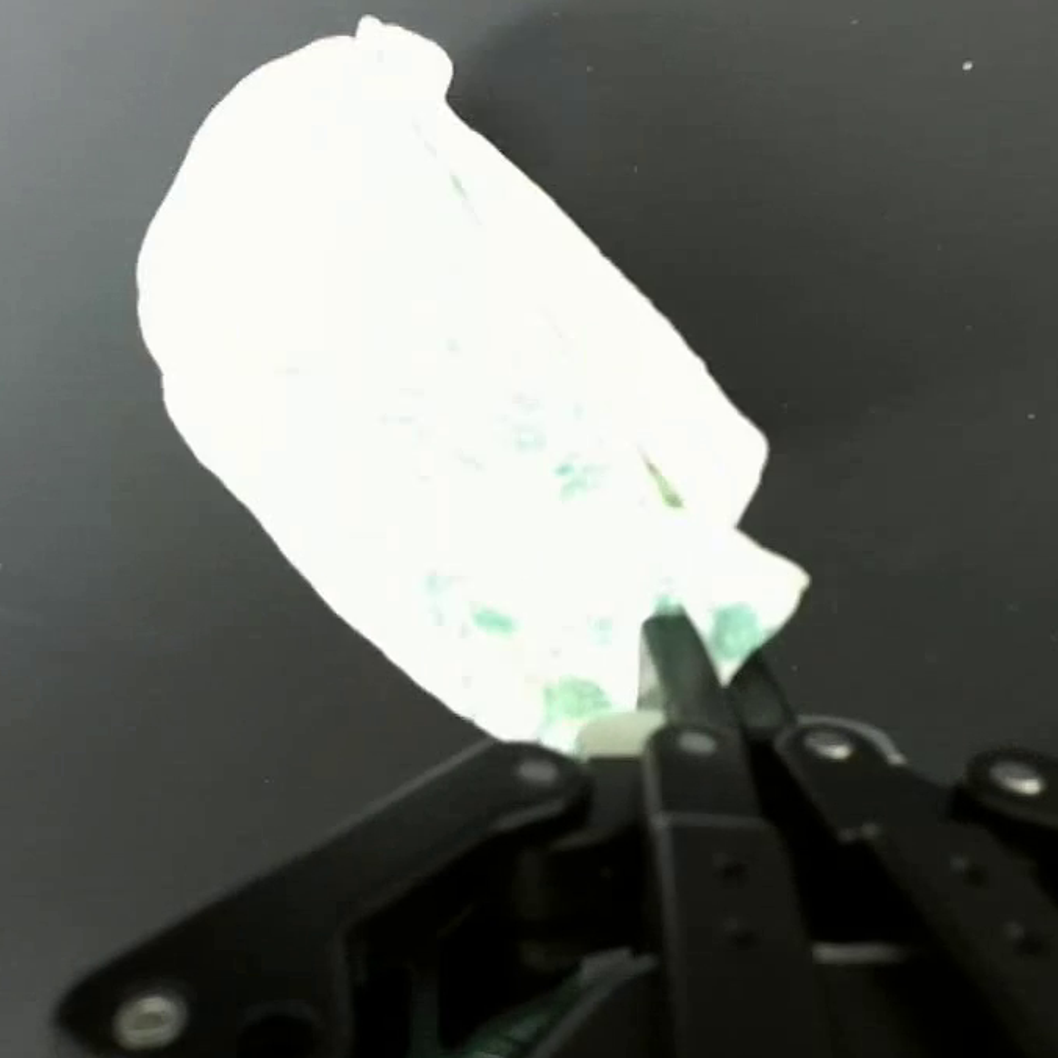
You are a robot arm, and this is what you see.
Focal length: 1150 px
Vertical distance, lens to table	0.364 m
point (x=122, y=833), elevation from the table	0.000 m
